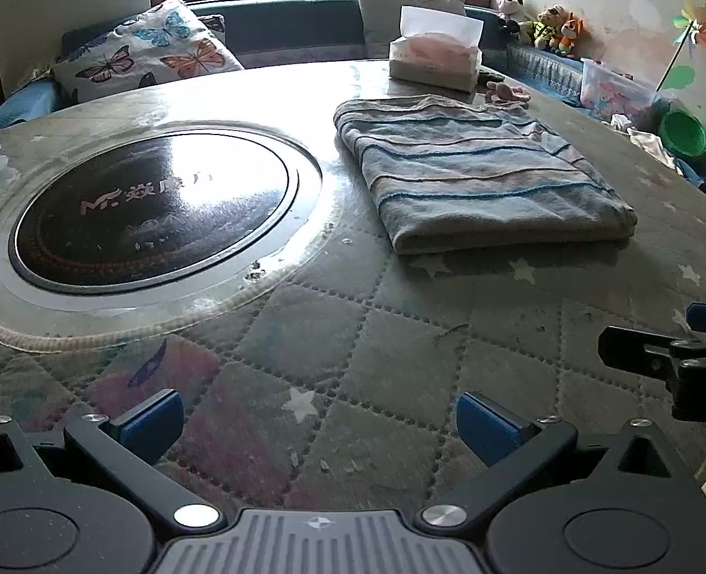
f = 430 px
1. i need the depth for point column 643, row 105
Approximately 142.5 cm.
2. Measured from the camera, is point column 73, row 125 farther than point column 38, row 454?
yep
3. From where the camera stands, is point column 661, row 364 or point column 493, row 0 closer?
Point column 661, row 364 is closer to the camera.
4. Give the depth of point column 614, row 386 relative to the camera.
Maybe 18.8 cm.
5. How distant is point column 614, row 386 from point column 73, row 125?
60.3 cm
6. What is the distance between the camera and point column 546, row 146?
Close to 34.5 cm.
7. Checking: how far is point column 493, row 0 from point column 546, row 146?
Somewhere around 269.7 cm.
